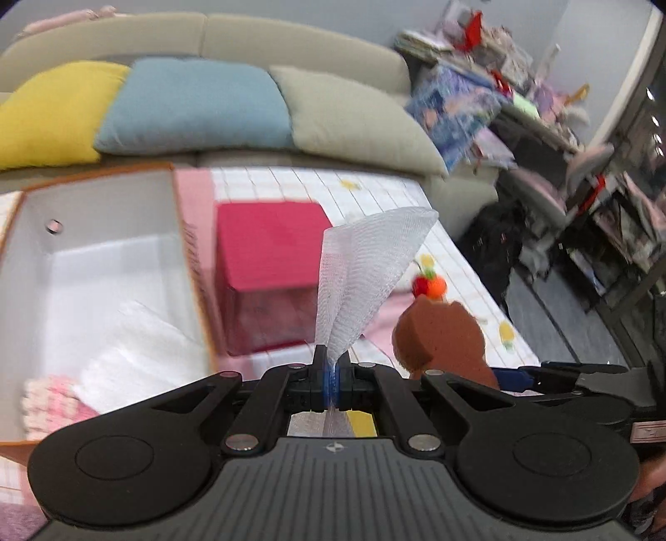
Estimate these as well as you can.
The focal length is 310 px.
I'd like to know which is nearer the camera: the point at <121, 208> or the point at <104, 100>. -> the point at <121, 208>
How far back from the lens is the point at <237, 366>? -> 0.298 metres
For my depth test, please say which of the point at <549, 219> and the point at <473, 178> is the farther object. -> the point at <549, 219>
